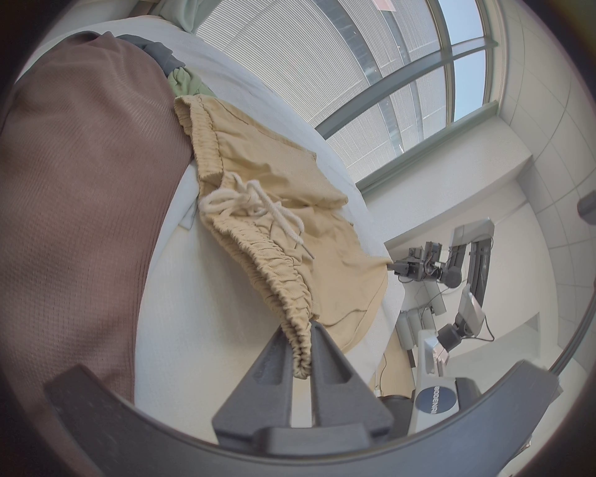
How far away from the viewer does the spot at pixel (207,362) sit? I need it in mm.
around 87 mm
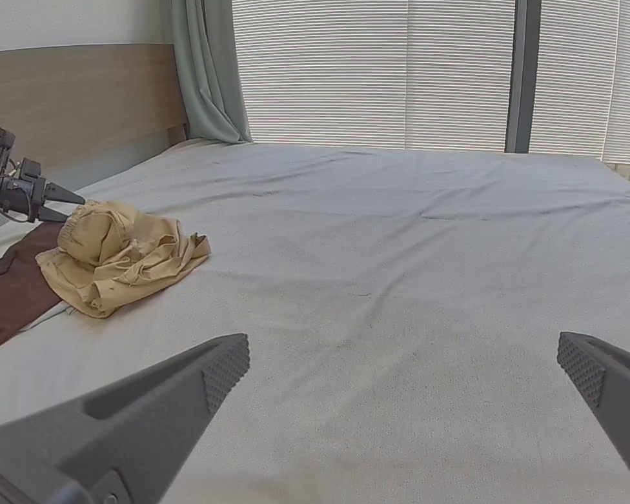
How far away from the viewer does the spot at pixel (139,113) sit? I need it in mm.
around 1332 mm
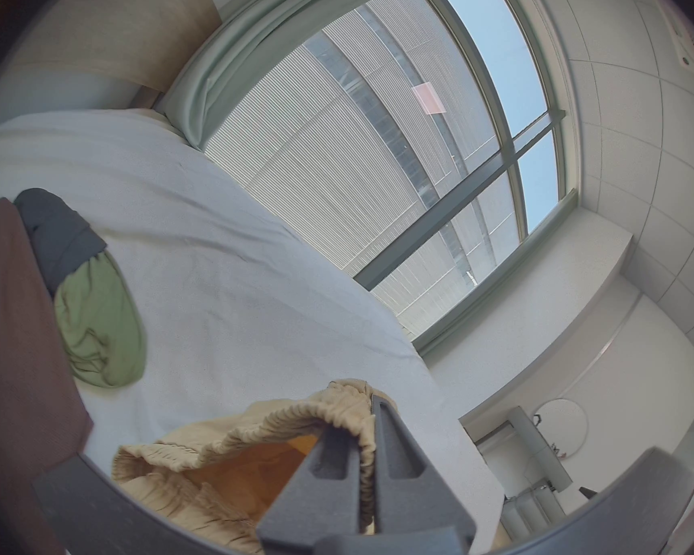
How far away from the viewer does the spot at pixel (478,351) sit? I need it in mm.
around 1651 mm
